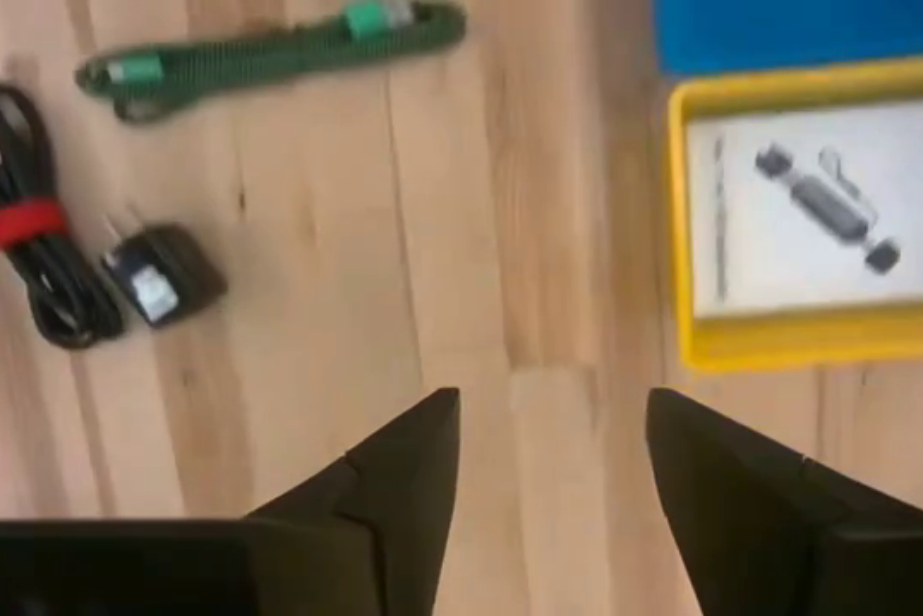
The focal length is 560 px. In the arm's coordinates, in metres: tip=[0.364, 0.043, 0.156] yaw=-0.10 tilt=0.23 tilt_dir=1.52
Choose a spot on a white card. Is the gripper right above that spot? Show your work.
White card: pixel (832, 203)
Where the gripper would land: (528, 304)
Offset right in the image ≈ 0.128 m
Offset up in the image ≈ 0.048 m
Image right, in the arm's axes = (cos(yaw), sin(yaw)) = (cos(-0.10), sin(-0.10)) = (0.995, -0.100)
Image up, in the arm's axes = (-sin(yaw), cos(yaw)) = (0.100, 0.995)
Move = offset right * image right + offset up * image up = 0.128 * (0.995, -0.100) + 0.048 * (0.100, 0.995) = (0.132, 0.035) m
Goal = tip + move = (0.364, 0.043) + (0.132, 0.035) = (0.496, 0.078) m
Length of the move = sqrt(0.132^2 + 0.035^2) = 0.137 m
Lined up (within 0.02 m)? 0.137 >= 0.02, so no
